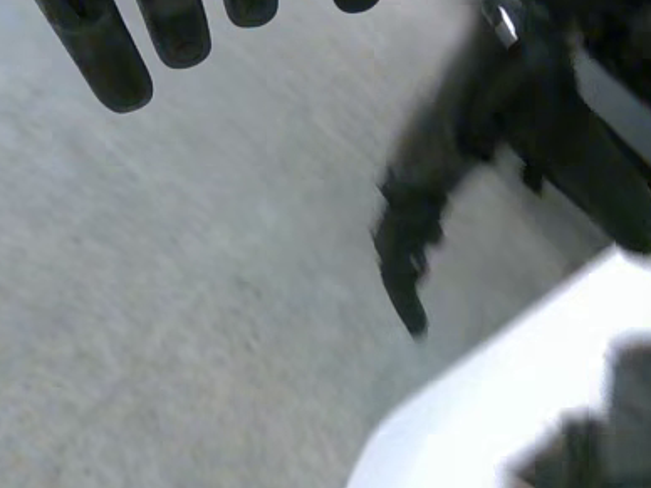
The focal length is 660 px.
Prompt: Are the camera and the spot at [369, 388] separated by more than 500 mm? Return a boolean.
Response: true

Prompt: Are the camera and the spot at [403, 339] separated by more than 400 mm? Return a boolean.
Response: true

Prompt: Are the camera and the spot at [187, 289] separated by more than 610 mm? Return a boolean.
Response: true

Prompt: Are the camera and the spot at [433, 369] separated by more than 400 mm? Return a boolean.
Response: true

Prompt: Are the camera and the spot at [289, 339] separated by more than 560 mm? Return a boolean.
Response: true

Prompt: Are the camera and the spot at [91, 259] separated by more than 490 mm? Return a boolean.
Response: true

